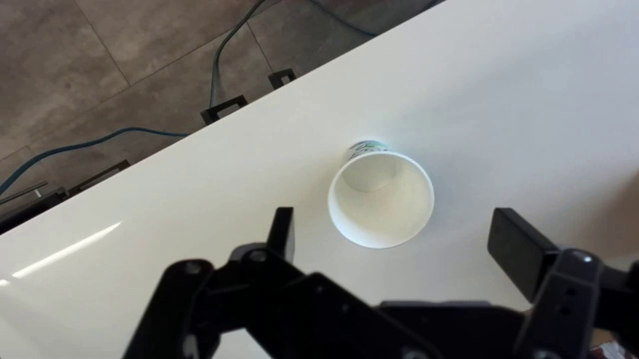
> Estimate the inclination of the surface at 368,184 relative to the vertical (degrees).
86°
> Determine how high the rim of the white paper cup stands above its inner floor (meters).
0.110 m
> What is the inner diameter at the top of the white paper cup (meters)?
0.082 m
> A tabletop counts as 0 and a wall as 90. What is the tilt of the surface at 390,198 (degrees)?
85°
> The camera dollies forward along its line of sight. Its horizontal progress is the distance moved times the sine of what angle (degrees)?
19°
